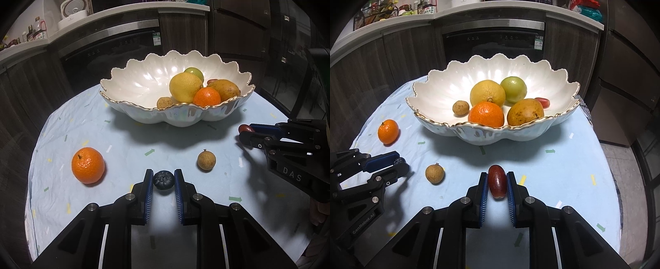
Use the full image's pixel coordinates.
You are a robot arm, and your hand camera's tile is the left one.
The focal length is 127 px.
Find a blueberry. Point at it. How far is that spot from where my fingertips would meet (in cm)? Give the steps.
Where the fingertips would meet: at (163, 173), depth ~ 13.1 cm
Blueberry: at (164, 179), depth ~ 12.2 cm
Forward = object depth - fingertip depth = 12.2 - 13.1 = -0.9 cm
Right of the fingertips ~ 0.1 cm
Down from the fingertips ~ 0.4 cm
Distance = sqrt(forward**2 + right**2 + down**2) = sqrt((-0.9)**2 + 0.1**2 + 0.4**2) = 1.0 cm
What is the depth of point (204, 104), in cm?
16.4
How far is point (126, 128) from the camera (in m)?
0.20
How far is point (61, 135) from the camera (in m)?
0.21
